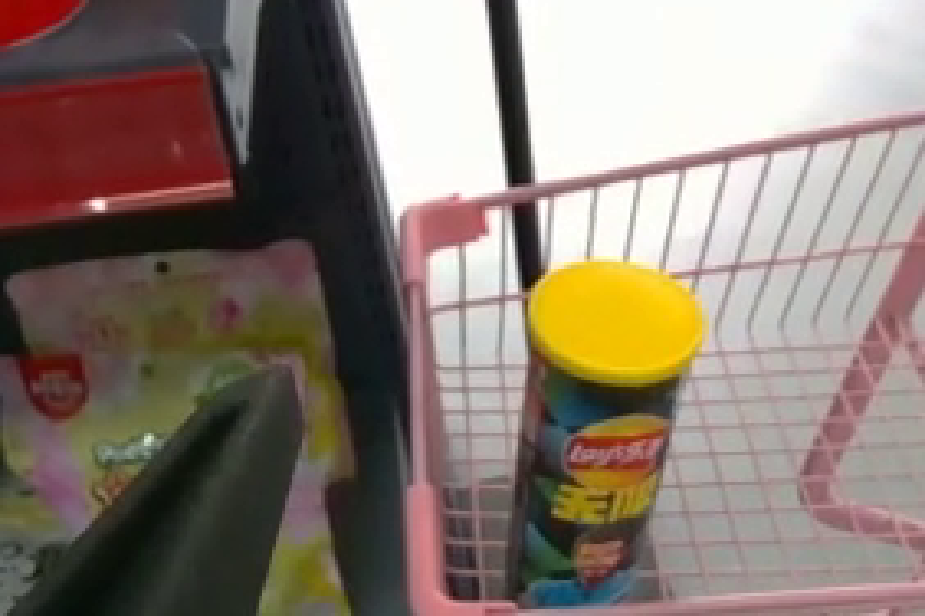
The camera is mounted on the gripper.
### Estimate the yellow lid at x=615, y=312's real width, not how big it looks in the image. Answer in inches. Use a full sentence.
For the yellow lid at x=615, y=312, the width is 2.6 inches.

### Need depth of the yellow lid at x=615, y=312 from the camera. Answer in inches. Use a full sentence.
The yellow lid at x=615, y=312 has a depth from the camera of 16.1 inches.

